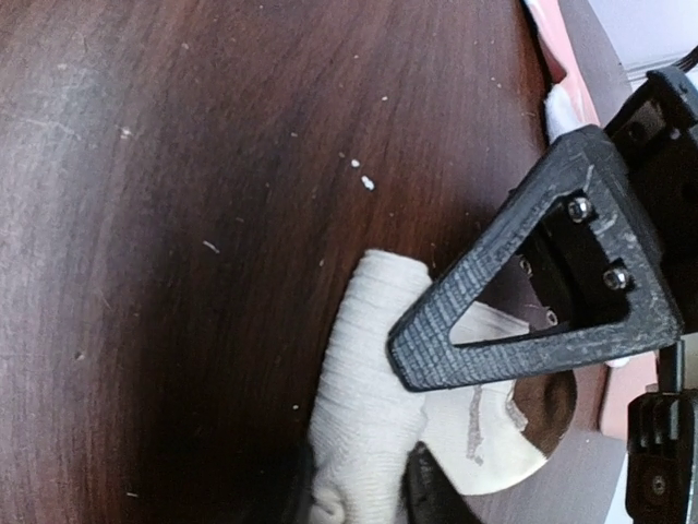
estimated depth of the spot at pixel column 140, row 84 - 7 cm.
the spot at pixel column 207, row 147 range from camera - 8 cm.
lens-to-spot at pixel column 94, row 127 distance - 7 cm.
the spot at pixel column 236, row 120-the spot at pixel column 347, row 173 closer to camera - The spot at pixel column 236, row 120.
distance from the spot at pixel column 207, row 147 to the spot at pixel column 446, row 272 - 7 cm.
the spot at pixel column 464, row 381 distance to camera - 8 cm.
